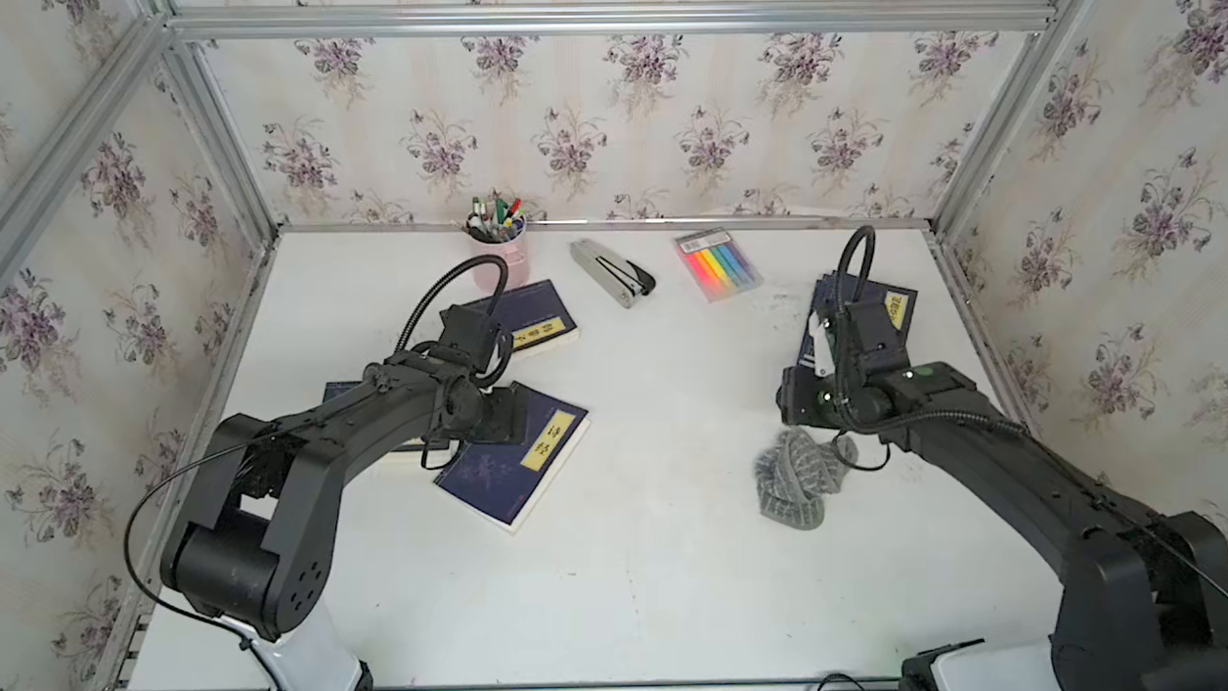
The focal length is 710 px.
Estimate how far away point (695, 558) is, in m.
0.875
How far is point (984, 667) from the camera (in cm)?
59.1
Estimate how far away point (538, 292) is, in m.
1.140
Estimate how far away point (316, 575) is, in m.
0.497
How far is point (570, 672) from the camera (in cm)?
79.3
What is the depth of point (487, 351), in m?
0.793
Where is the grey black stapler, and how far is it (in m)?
(624, 288), 1.121 m
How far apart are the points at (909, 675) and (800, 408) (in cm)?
27.4
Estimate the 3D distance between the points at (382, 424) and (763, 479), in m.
0.532
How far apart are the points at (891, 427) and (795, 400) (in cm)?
18.4
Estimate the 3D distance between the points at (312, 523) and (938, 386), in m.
0.519
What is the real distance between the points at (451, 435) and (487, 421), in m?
0.060
